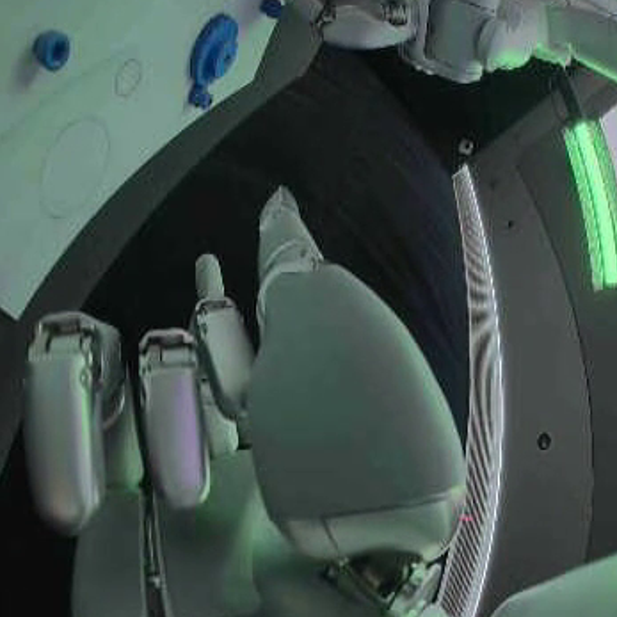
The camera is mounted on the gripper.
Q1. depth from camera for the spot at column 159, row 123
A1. Close to 17.2 cm.

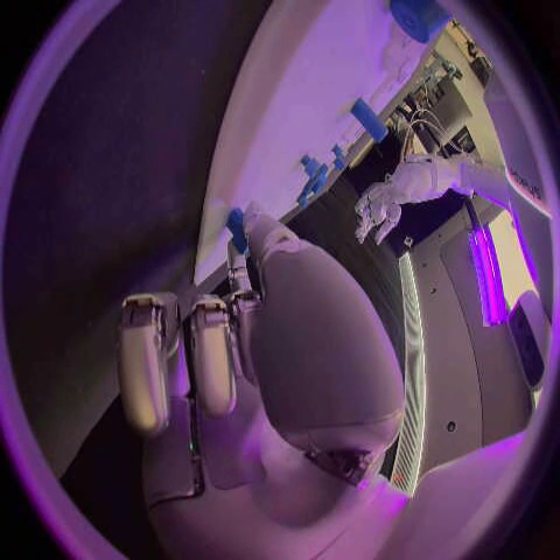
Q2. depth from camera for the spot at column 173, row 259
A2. Close to 9.7 cm.

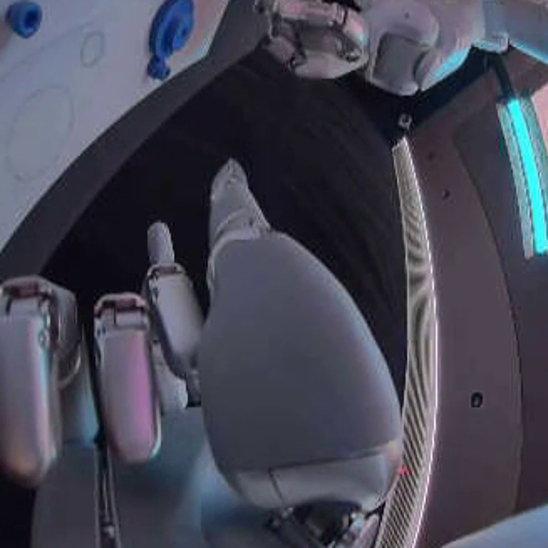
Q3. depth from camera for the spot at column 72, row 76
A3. Close to 9.1 cm.

